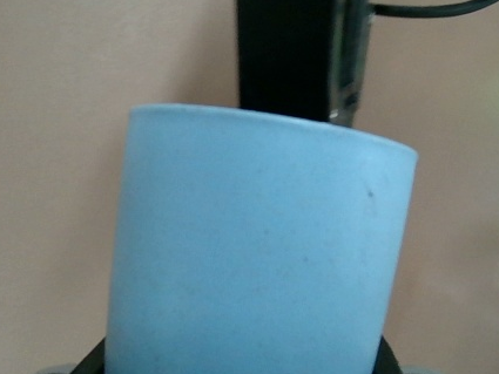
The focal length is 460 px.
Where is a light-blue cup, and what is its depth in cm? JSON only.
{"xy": [262, 221], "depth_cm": 10.6}
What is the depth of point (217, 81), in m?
0.475
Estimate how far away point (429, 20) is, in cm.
57.4
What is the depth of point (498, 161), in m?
0.597
